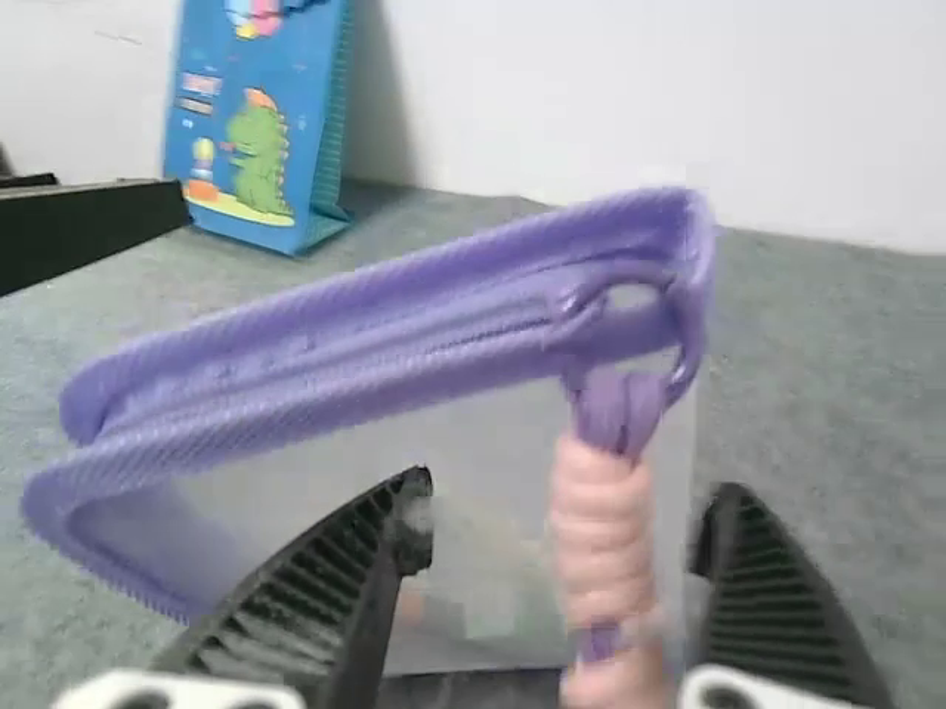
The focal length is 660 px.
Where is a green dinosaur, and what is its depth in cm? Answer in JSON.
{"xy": [257, 129], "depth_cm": 56.4}
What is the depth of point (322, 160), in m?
0.547
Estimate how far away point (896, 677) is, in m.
0.245
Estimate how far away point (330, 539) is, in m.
0.101
